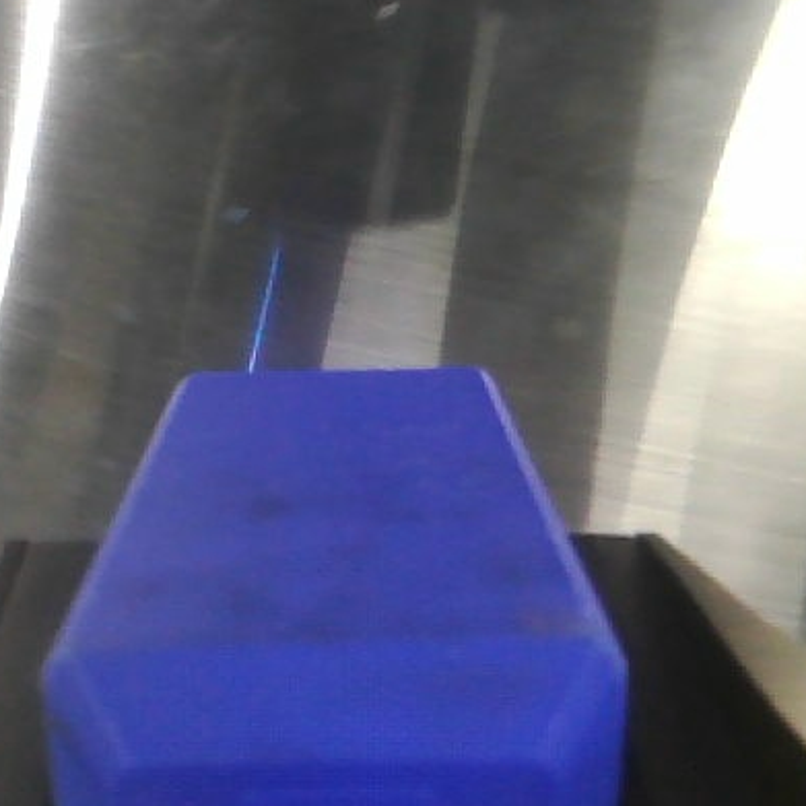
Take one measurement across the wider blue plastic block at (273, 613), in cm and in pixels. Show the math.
Actual size ≈ 3.8 cm
Endpoints: (71, 613), (600, 613)
Size in pixels = 600 - 71 = 529 px
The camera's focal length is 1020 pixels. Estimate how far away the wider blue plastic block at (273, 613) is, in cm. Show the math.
Distance from the camera = focal length * actual size / size in pixels = 1020 * 3.8 / 529 = 7.3 cm
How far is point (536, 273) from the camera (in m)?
0.212
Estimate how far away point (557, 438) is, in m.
0.216
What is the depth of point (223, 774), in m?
0.064
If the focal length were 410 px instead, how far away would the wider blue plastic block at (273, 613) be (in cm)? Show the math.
Distance from the camera = focal length * actual size / size in pixels = 410 * 3.8 / 529 = 2.9 cm
